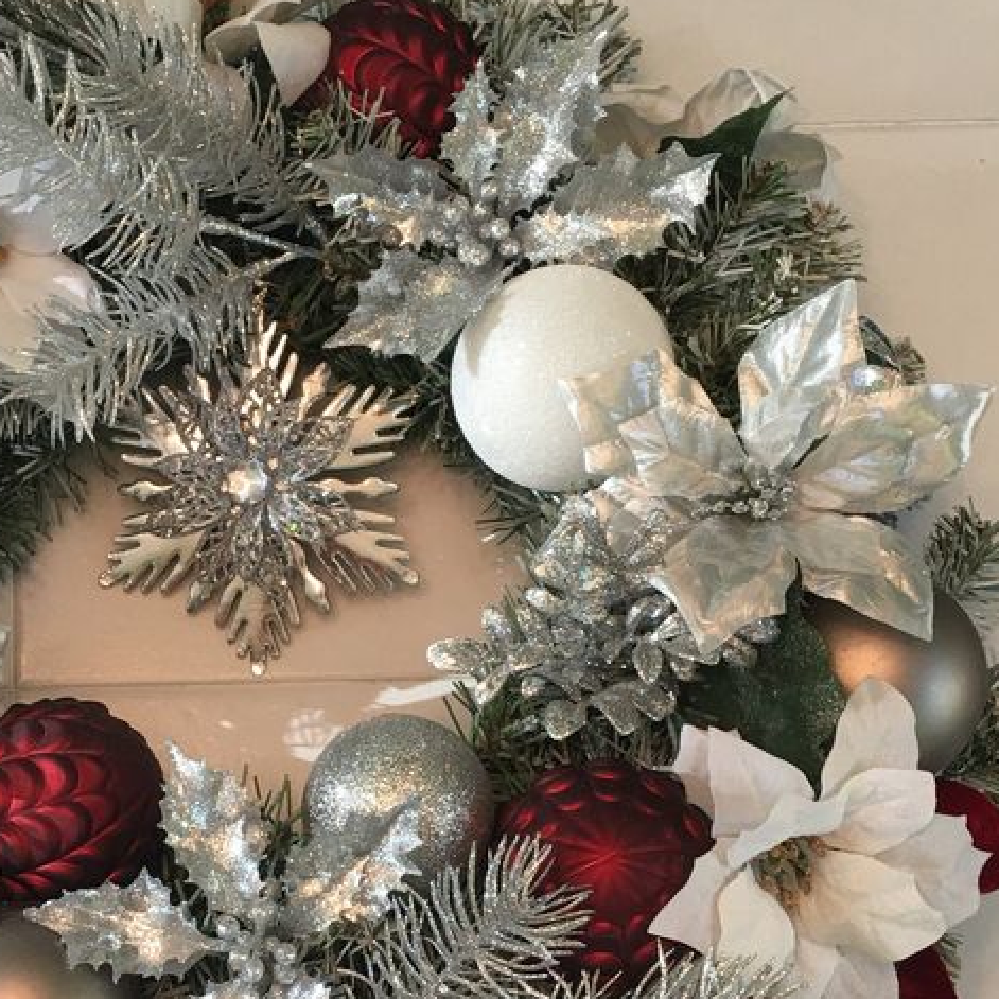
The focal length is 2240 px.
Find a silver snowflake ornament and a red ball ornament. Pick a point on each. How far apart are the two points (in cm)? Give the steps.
Silver snowflake ornament: at (261, 497), depth ≈ 83.9 cm
Red ball ornament: at (614, 851), depth ≈ 75.7 cm
Offset across the image ≈ 17.6 cm
Depth offset = 83.9 - 75.7 = 8.2 cm
Straight-line distance = sqrt(offset across the image^2 + depth offset^2) = sqrt(17.6^2 + 8.2^2) = 19.4 cm
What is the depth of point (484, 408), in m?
0.80
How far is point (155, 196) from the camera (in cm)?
78.0
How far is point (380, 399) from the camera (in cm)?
84.6
